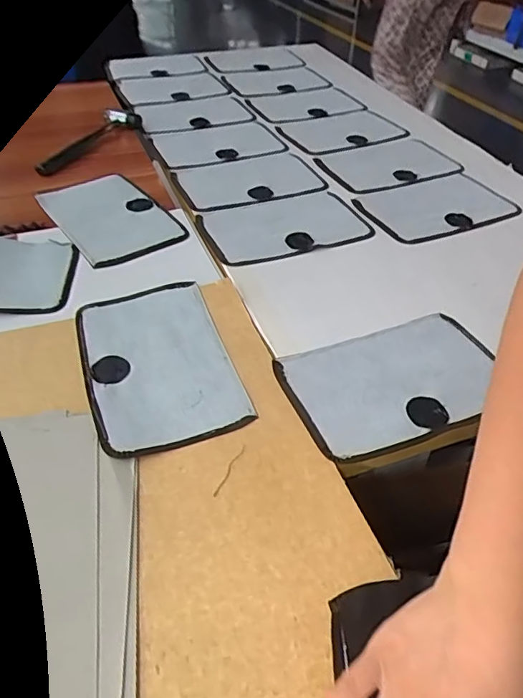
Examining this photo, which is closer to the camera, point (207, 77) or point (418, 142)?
point (418, 142)

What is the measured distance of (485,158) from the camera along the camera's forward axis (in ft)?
3.061

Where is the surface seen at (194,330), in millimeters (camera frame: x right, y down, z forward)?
(-72, -20, 570)

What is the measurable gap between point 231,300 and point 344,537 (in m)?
0.298

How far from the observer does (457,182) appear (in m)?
0.837

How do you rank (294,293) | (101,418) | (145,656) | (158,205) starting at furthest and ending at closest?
1. (158,205)
2. (294,293)
3. (101,418)
4. (145,656)

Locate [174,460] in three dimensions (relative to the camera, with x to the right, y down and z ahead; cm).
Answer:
(-7.5, 9.6, 45.7)

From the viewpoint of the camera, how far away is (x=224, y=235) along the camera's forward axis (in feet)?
2.392

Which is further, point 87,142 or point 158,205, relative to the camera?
point 87,142

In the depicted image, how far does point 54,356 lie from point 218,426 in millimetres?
194

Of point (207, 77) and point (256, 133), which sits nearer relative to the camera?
point (256, 133)

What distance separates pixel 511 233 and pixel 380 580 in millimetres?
565

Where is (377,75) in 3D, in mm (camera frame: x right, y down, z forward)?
(444, -1041, 2027)

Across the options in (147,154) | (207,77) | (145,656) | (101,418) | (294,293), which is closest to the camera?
(145,656)

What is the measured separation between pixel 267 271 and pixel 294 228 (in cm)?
8.7

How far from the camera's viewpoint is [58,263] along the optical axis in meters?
0.660

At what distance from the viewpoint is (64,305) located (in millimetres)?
613

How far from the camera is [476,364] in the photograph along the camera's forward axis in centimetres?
53.3

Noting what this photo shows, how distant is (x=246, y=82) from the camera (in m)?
1.154

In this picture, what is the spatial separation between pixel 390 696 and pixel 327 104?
1001 millimetres

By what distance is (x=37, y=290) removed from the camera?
24.36 inches

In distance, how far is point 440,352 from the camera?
55.2 cm

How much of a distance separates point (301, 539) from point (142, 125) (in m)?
0.861
